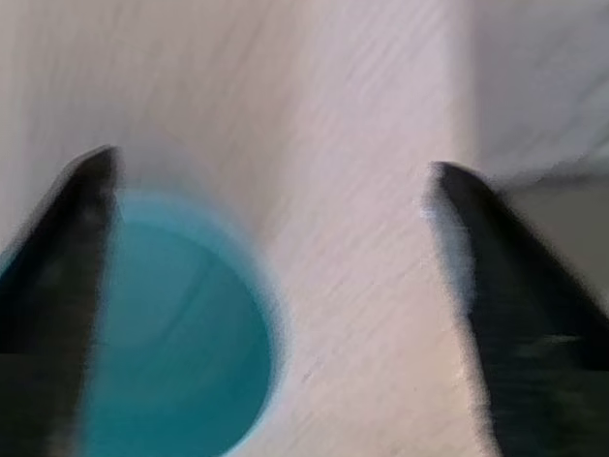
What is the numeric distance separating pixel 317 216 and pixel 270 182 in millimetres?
26

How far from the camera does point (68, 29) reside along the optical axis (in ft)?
0.79

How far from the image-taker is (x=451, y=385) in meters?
0.31

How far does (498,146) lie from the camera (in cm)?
28.2

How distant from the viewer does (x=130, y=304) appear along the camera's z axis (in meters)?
0.28

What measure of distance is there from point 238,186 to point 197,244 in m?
0.03

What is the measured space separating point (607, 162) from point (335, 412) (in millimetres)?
169

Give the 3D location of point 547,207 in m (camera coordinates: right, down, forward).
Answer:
(0.107, -0.010, 0.294)

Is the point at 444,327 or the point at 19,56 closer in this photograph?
the point at 19,56

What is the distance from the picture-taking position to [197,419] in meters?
0.28

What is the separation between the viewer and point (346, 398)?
0.31m

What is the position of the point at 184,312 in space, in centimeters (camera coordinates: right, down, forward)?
(-5.5, 3.8, 28.2)

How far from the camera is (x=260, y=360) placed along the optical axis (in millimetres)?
279

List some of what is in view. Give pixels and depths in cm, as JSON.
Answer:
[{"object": "teal bowl", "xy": [171, 336], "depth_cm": 28.4}]

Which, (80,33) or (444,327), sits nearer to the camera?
(80,33)

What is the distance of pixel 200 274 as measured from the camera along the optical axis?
280mm

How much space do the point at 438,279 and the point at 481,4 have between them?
0.12m
